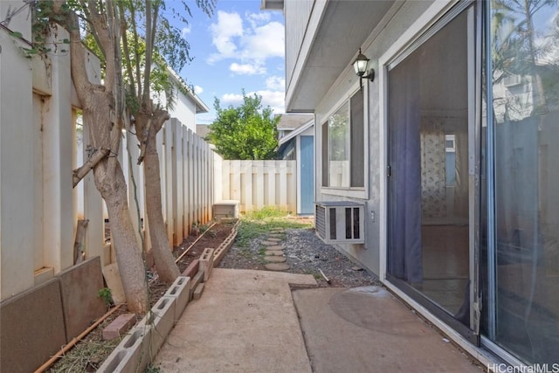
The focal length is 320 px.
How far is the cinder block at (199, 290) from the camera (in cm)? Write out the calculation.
Edge pixels: (203, 282), (194, 300)
Physical size: about 17.9 cm
Apparent size = sqrt((203 - 194)^2 + (300 - 282)^2) = 20 px
Distance from the camera = focal length * physical size / apparent size = 320 * 17.9 / 20 = 286.4 cm
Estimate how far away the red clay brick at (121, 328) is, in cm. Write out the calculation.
Edge pixels: (104, 339), (134, 313)
Physical size: about 26.3 cm
Apparent size = sqrt((134 - 104)^2 + (339 - 313)^2) = 40 px
Distance from the camera = focal length * physical size / apparent size = 320 * 26.3 / 40 = 210.4 cm
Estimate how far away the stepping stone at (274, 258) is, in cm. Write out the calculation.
Edge pixels: (263, 259), (285, 259)
Physical size: about 32.0 cm
Apparent size = 285 - 263 = 22 px
Distance from the camera = focal length * physical size / apparent size = 320 * 32.0 / 22 = 465.5 cm
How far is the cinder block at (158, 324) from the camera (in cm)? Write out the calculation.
Edge pixels: (173, 297), (149, 359)
Physical size: about 44.0 cm
Apparent size = sqrt((173 - 149)^2 + (359 - 297)^2) = 66 px
Distance from the camera = focal length * physical size / apparent size = 320 * 44.0 / 66 = 213.3 cm
